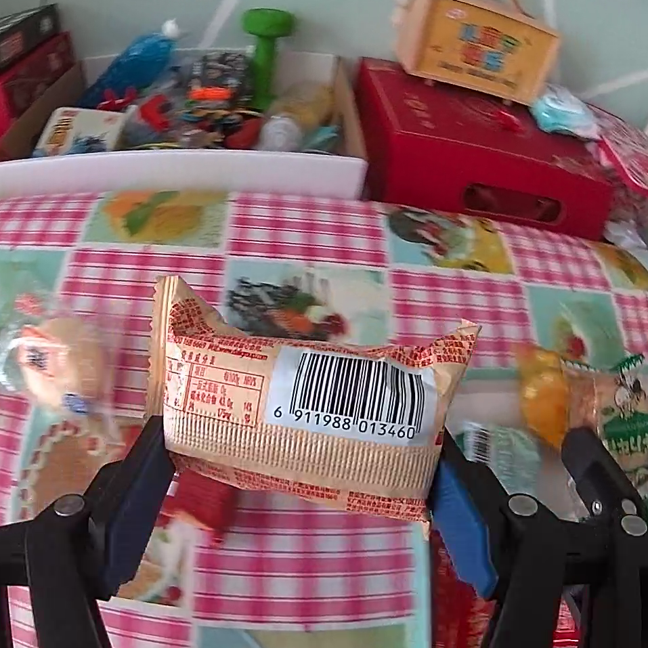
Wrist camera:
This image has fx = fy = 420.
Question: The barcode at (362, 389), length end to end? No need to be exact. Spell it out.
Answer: Three centimetres.

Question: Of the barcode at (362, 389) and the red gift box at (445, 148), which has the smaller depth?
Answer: The barcode.

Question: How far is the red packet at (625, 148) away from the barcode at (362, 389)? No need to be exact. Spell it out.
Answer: Sixty-four centimetres.

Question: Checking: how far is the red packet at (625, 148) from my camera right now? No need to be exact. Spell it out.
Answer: Forty-three centimetres.

